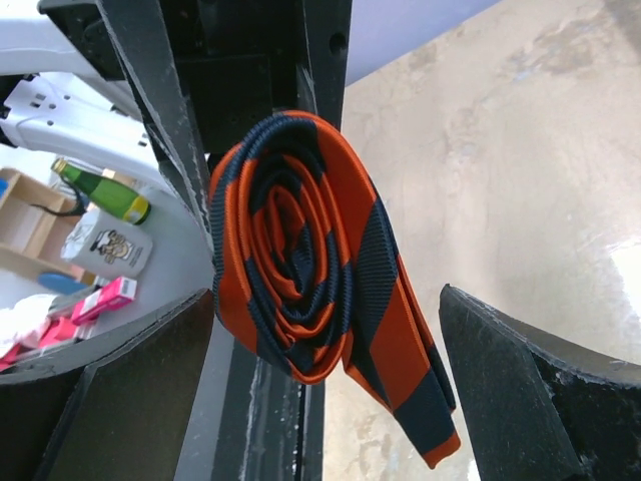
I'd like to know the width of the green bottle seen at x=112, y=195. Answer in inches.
2.2 in
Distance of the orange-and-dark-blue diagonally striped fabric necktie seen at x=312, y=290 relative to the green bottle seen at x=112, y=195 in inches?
29.8 in
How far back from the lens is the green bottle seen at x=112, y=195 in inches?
30.0 in
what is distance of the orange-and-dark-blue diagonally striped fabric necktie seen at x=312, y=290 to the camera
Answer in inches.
5.4 in
